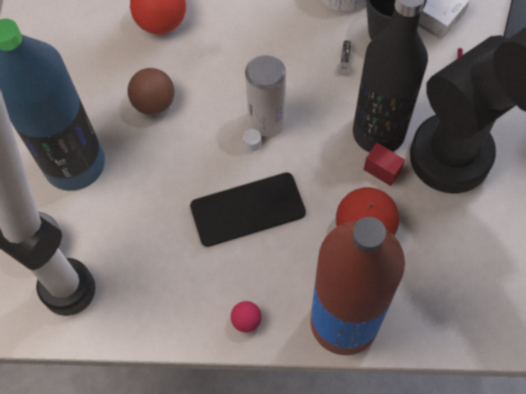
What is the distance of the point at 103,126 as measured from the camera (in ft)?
3.736

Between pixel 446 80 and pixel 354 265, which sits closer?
pixel 354 265

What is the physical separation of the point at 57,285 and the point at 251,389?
0.854 m

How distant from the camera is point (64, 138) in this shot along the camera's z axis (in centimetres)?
97.4

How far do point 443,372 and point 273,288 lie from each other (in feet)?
0.785

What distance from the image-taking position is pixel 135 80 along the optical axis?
1097 millimetres

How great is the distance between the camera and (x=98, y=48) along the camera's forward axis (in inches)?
47.04

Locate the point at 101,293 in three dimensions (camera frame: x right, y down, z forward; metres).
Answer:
(-0.211, 0.126, 1.036)

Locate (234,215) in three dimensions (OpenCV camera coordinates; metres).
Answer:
(-0.038, 0.025, 1.069)

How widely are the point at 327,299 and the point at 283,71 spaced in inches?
13.01

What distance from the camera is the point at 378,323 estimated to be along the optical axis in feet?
2.949

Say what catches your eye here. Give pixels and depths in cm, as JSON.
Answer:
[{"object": "bottle", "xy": [48, 110], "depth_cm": 91.1}]

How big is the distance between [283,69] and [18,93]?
332 millimetres

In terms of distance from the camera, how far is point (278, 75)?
3.315ft

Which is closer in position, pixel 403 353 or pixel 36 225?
pixel 36 225

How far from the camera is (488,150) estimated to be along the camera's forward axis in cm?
107.1

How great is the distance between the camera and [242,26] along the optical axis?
3.955 feet

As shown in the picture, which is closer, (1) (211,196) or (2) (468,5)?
(1) (211,196)
